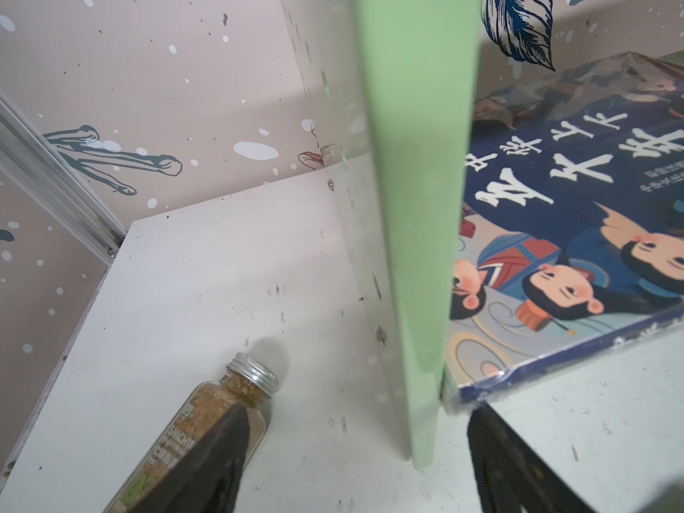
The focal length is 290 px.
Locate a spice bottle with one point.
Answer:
(218, 410)

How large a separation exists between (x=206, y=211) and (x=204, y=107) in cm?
14.1

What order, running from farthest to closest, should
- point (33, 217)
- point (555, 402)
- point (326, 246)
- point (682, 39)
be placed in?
point (682, 39)
point (33, 217)
point (326, 246)
point (555, 402)

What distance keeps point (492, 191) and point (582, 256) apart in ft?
0.159

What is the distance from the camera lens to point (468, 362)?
0.300 ft

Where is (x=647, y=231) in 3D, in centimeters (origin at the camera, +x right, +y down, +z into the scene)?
(12.0, -0.9, 10.7)

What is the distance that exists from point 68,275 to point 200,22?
1.227ft

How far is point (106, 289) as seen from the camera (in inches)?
15.44

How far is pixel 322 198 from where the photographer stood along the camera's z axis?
1.395 feet

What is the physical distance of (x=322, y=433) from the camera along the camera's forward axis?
22.9 centimetres

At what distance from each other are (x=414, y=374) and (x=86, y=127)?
0.522 metres

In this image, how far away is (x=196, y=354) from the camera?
0.299 meters

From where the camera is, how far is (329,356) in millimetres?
268

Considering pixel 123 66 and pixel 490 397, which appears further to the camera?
pixel 123 66

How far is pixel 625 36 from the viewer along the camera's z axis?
441 mm

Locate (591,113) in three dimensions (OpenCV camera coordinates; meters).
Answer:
(0.151, -0.080, 0.165)

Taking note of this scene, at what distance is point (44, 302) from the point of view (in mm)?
394

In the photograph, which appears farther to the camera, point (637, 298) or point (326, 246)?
point (326, 246)
